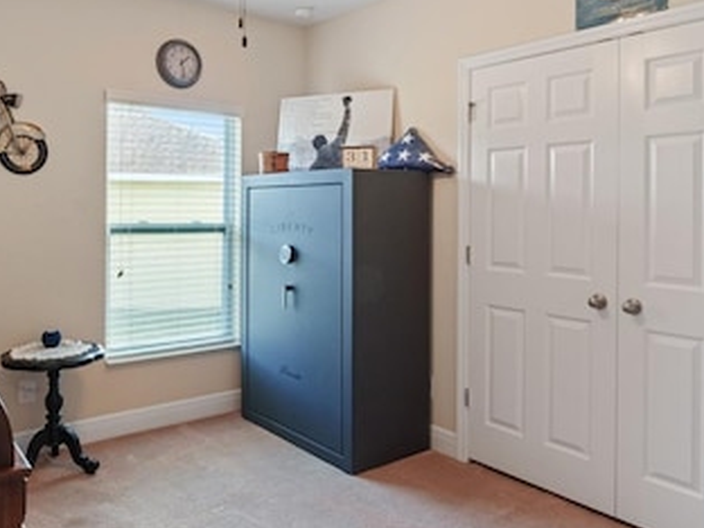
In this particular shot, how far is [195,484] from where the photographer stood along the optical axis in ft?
9.94

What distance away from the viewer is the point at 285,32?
4.10 meters

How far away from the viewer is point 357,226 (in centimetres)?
314

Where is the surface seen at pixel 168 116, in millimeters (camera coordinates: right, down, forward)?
(-1111, -890, 3625)

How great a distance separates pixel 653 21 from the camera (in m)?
2.57

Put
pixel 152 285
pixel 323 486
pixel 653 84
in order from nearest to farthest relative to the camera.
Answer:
pixel 653 84 → pixel 323 486 → pixel 152 285

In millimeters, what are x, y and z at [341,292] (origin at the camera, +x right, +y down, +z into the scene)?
(-67, 133, 3212)

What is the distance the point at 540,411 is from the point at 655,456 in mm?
513

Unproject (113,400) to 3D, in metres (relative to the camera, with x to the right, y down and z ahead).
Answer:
(-1.36, 0.76, 3.50)

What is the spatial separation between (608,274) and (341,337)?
49.6 inches

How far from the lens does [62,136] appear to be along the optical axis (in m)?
3.20

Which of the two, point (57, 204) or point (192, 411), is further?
point (192, 411)

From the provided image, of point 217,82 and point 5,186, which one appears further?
point 217,82

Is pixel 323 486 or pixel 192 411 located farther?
pixel 192 411

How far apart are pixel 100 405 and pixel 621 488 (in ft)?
8.53

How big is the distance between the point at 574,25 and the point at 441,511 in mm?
2211

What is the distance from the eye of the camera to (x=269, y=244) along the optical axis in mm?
3666

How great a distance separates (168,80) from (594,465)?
2961 millimetres

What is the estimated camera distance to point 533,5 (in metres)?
2.95

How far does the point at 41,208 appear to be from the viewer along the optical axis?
10.4 ft

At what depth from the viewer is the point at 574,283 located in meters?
2.92

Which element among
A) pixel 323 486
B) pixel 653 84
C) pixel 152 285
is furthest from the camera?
pixel 152 285

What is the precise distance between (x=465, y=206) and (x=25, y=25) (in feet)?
8.08
